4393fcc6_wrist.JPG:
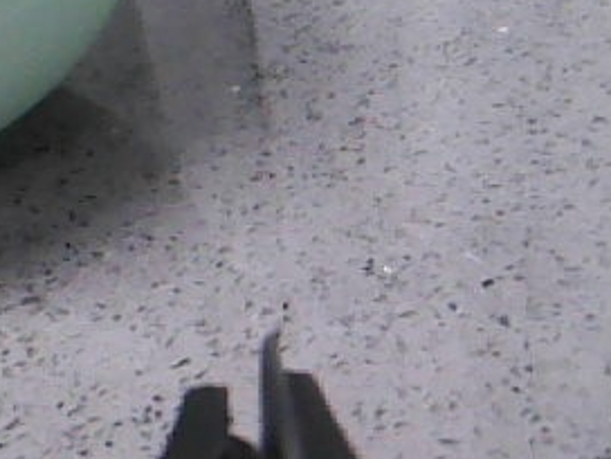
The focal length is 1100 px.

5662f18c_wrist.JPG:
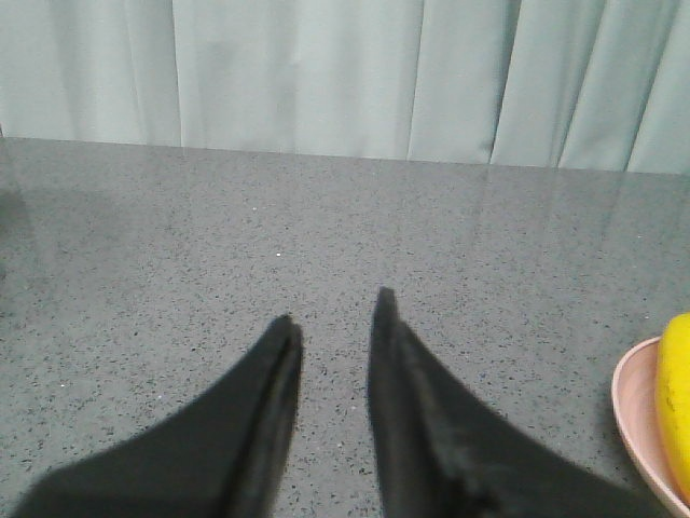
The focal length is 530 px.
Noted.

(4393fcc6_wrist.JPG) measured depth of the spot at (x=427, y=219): 0.241 metres
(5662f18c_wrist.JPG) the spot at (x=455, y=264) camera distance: 0.500 metres
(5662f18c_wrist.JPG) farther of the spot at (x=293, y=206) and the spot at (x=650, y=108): the spot at (x=650, y=108)
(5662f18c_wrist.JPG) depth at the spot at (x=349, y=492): 0.287 metres
